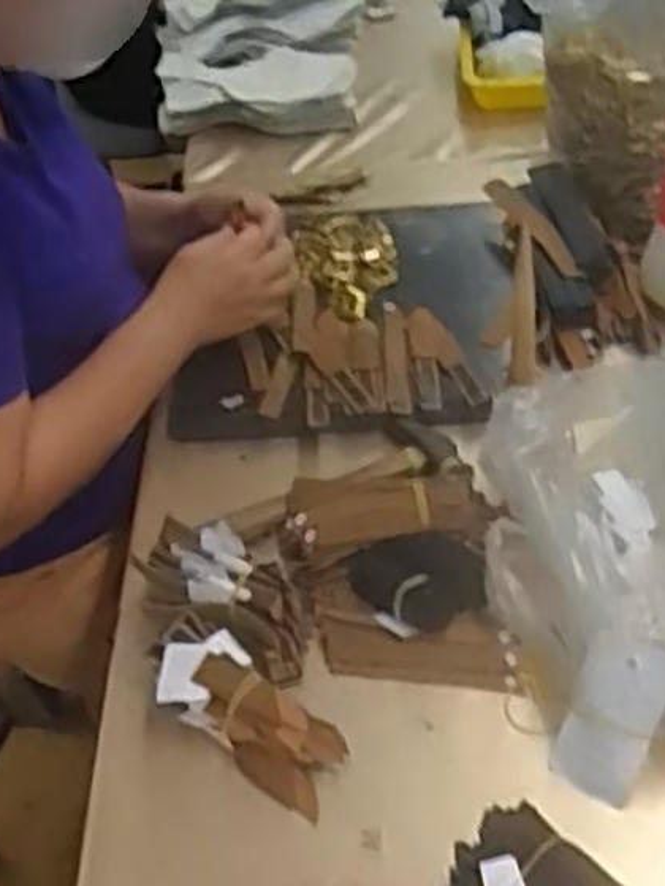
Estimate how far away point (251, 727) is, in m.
0.700
